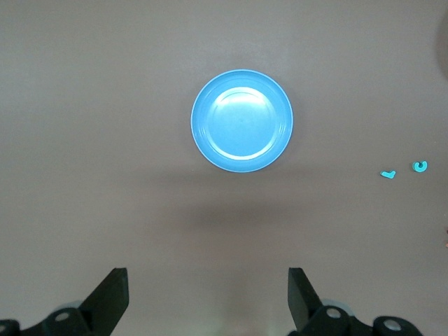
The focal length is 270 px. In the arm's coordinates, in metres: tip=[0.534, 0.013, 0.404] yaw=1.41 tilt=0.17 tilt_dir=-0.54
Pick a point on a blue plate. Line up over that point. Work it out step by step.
Blue plate: at (241, 120)
Spot straight below the gripper: (233, 154)
Error right in the picture ≈ 0.019 m
Error up in the picture ≈ 0.067 m
Picture right, in the arm's axes = (cos(yaw), sin(yaw)) = (cos(1.41), sin(1.41)) = (0.160, 0.987)
Picture up, in the arm's axes = (-sin(yaw), cos(yaw)) = (-0.987, 0.160)
Move = error right × picture right + error up × picture up = 0.019 × (0.160, 0.987) + 0.067 × (-0.987, 0.160) = (-0.063, 0.029) m
New position = tip + move = (0.534, 0.013) + (-0.063, 0.029) = (0.471, 0.042) m
Length of the move = √((-0.063)² + 0.029²) = 0.069 m
Lined up to begin with (within 0.02 m)? 0.069 ≥ 0.02, so no
